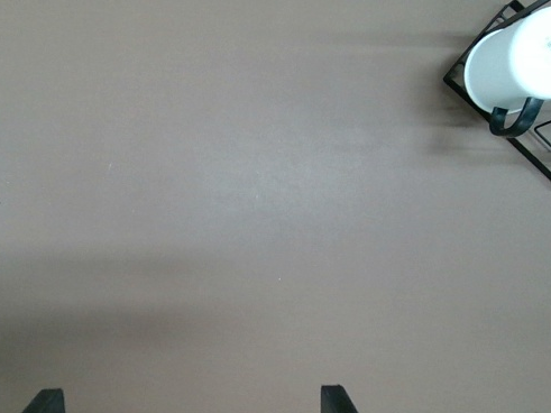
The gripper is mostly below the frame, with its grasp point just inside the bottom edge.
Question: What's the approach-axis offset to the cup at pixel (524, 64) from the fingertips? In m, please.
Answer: 0.269 metres

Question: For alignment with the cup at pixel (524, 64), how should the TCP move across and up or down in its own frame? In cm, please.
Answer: 30.1 centimetres right / 19.3 centimetres up

